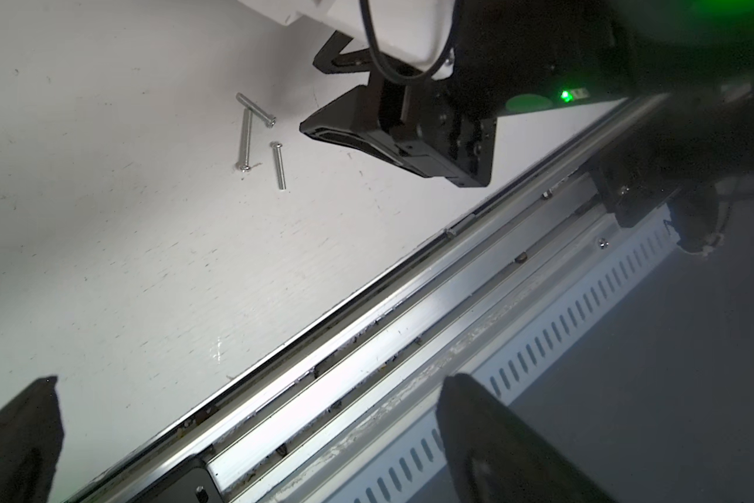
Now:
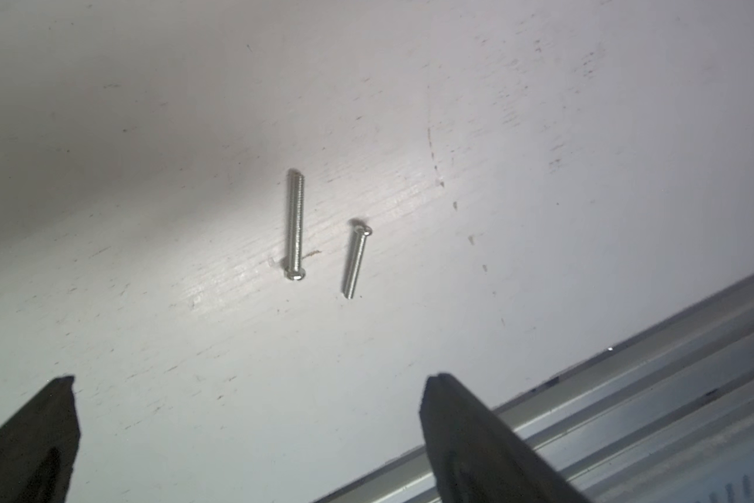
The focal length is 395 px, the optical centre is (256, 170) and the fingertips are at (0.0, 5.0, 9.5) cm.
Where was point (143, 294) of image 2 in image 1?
[154, 192]
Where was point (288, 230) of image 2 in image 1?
[242, 141]
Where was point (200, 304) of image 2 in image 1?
[190, 198]
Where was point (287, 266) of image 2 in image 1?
[241, 165]
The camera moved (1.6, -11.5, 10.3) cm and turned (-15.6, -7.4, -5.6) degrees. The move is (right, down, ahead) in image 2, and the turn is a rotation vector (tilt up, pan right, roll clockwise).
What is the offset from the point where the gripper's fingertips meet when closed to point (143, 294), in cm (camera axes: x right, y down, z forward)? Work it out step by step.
Same point in image 1: (154, 192)
Lens distortion: small
With the camera's turn undone = (154, 192) rotated by (15.6, 7.4, 5.6) degrees = (209, 76)
Disparity in y = 76 − 294 = -218 px
Pixels from centre = 76 − 170 = -94 px
Depth = (focal length × move down − pixels from centre × move ahead) ÷ disparity = (395 × (-11.5) − (-94) × 10.3) ÷ (-218) = (-4542.5 − (-968.2)) ÷ (-218) = -3574.3 ÷ (-218) = 16.4 cm
Right of the camera ≈ -4.7 cm
Down from the camera ≈ 4.8 cm
Offset = (right, down, depth) − fingertips = (-4.7, 4.8, 16.4) − (0.0, 5.0, 9.5) = (-4.7, -0.2, 6.9) cm
Between the fingers? no
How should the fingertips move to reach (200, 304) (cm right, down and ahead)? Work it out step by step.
Same point in image 1: (190, 198)
Lens distortion: small
With the camera's turn undone = (190, 198) rotated by (15.6, 7.4, 5.6) degrees = (244, 86)
Disparity in y = 86 − 304 = -218 px
Pixels from centre = 86 − 170 = -84 px
Depth = (focal length × move down − pixels from centre × move ahead) ÷ disparity = (395 × (-11.5) − (-84) × 10.3) ÷ (-218) = (-4542.5 − (-865.2)) ÷ (-218) = -3677.3 ÷ (-218) = 16.9 cm
Right of the camera ≈ -2.4 cm
Down from the camera ≈ 5.3 cm
Offset = (right, down, depth) − fingertips = (-2.4, 5.3, 16.9) − (0.0, 5.0, 9.5) = (-2.4, 0.3, 7.4) cm
Between the fingers? no
